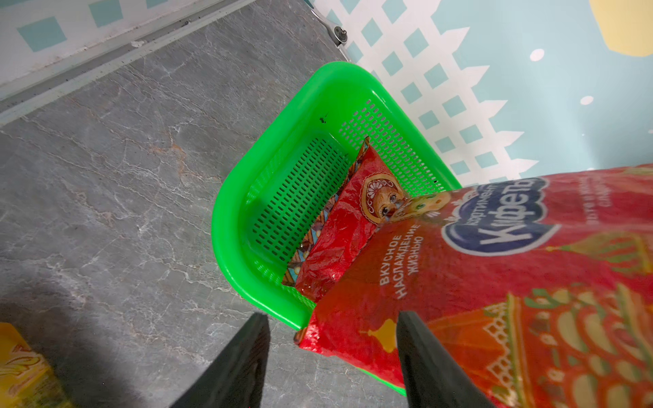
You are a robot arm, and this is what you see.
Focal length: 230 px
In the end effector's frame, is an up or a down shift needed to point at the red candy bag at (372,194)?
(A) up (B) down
B
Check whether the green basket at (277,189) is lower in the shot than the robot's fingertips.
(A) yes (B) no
B
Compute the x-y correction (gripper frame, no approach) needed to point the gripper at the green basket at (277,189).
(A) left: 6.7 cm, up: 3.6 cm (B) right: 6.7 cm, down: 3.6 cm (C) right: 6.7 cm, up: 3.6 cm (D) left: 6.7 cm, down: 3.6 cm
D
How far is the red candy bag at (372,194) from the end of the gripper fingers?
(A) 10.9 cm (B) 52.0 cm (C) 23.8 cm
C
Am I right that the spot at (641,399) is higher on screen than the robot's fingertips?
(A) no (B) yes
A
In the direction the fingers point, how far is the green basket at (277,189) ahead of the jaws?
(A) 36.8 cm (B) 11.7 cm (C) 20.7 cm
C
